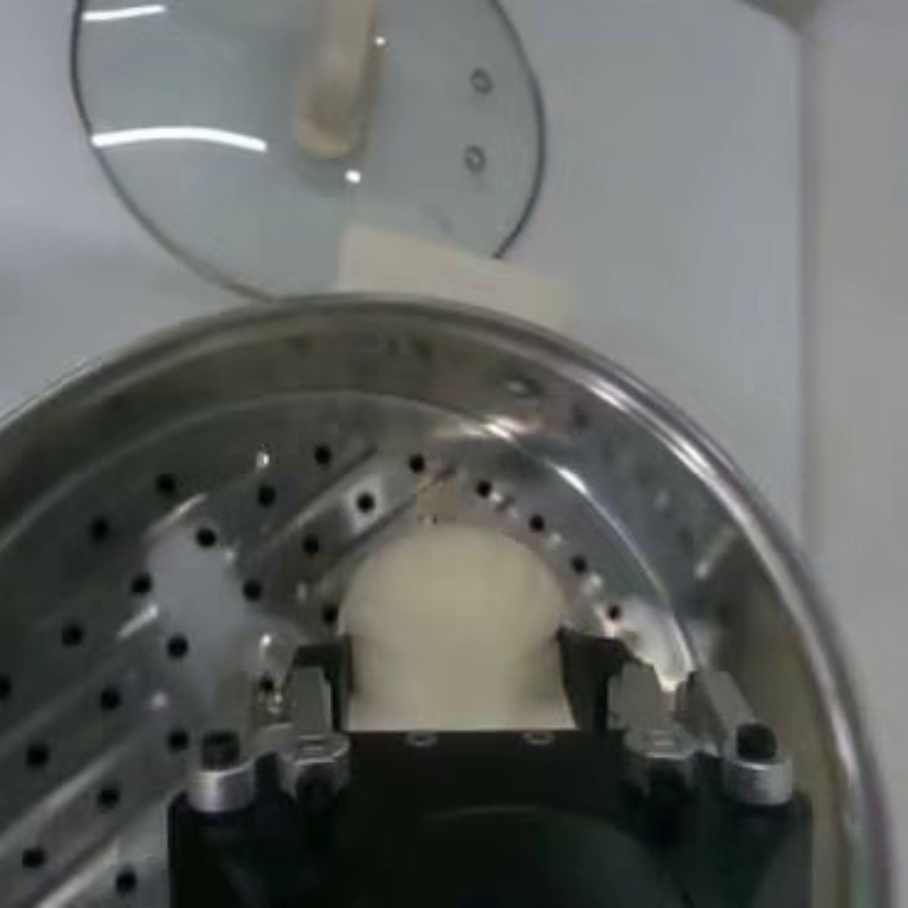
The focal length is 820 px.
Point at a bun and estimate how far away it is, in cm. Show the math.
Pixel: (455, 590)
Endpoints: (344, 626), (556, 626)
Size in pixels = 556 − 344 = 212 px
Physical size ≈ 6.1 cm
Distance from the camera = focal length × physical size / size in pixels = 820 × 6.1 / 212 = 23.6 cm
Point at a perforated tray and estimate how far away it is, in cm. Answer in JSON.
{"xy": [70, 667], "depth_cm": 24.8}
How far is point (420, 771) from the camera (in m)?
0.157
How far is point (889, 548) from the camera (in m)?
0.491
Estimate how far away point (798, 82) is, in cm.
61.8
